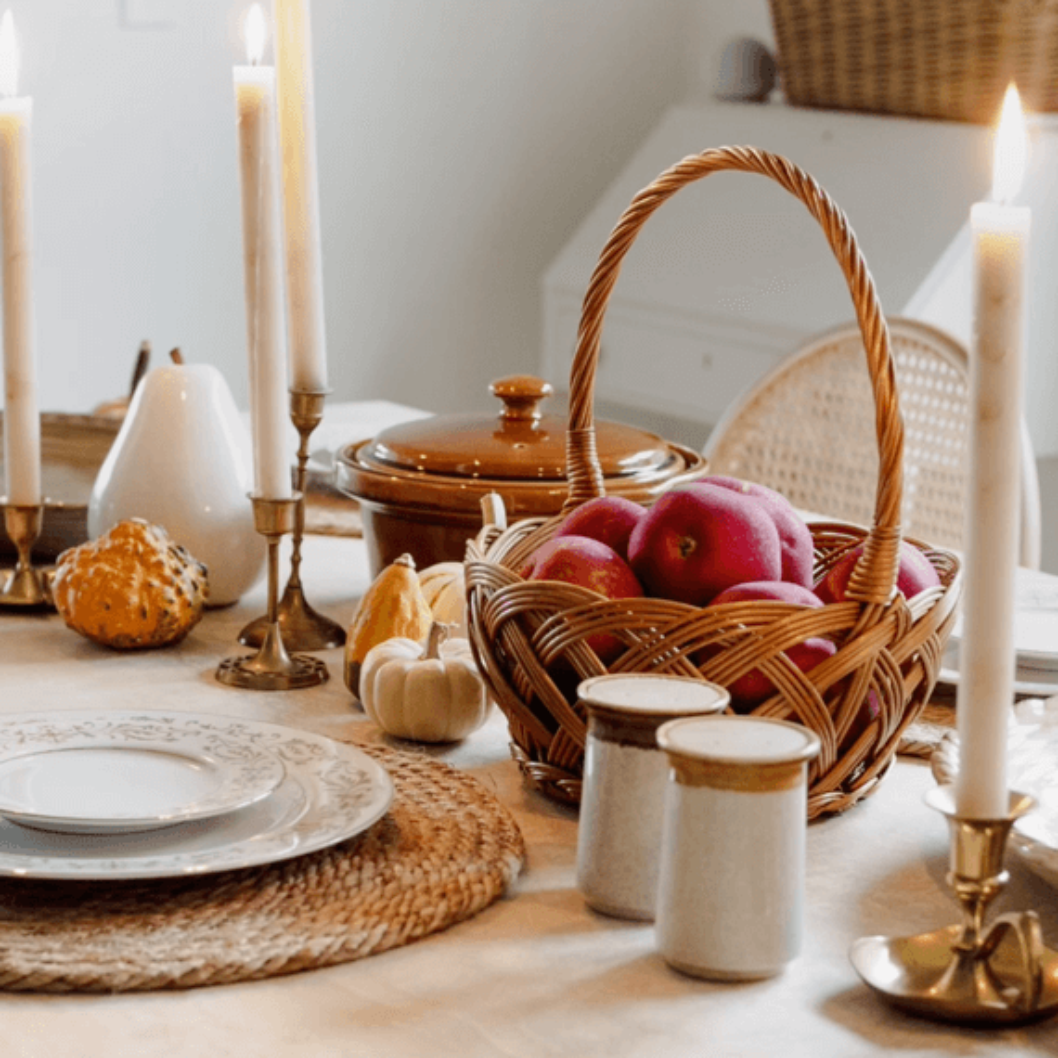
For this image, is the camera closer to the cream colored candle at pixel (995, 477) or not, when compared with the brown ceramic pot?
yes
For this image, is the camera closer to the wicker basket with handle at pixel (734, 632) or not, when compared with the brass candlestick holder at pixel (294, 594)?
yes
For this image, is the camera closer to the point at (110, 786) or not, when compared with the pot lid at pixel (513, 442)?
yes
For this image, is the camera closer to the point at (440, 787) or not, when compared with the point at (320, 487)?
yes
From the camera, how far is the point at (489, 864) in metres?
1.18
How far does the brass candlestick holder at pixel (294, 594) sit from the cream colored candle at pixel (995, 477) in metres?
0.63
